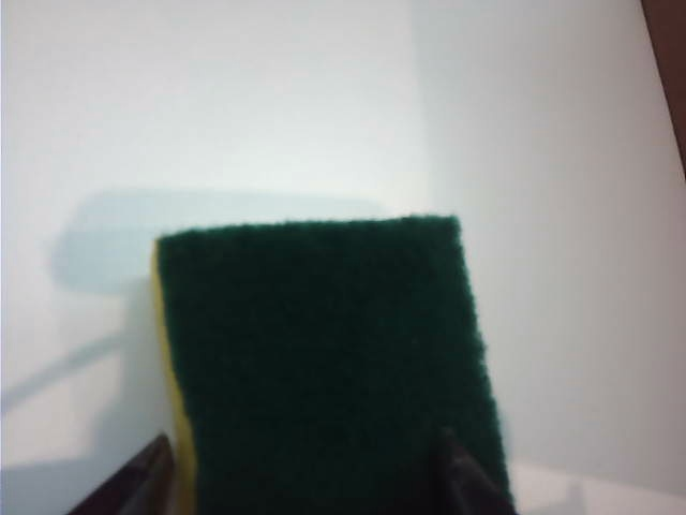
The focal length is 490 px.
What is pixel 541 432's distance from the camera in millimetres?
148

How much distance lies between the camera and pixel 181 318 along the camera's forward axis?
88mm

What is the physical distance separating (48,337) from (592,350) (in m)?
0.158

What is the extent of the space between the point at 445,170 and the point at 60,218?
11.0cm

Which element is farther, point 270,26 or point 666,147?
point 666,147

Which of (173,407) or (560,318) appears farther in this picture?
(560,318)

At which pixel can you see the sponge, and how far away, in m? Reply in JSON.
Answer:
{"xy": [327, 365], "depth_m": 0.096}

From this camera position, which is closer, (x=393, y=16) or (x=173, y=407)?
(x=173, y=407)

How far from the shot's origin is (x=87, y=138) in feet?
0.389

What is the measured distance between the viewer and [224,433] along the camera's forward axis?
0.087m

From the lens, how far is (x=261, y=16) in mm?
146

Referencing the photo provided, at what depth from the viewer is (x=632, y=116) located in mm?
203

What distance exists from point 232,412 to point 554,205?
135 mm

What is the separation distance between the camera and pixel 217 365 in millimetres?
88

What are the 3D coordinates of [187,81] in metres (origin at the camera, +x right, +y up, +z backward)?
(-0.045, 0.048, -0.132)

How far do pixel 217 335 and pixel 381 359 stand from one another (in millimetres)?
34

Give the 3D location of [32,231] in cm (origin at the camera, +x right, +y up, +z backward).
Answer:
(-7.1, 0.6, -10.9)

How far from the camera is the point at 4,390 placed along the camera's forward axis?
0.100 metres
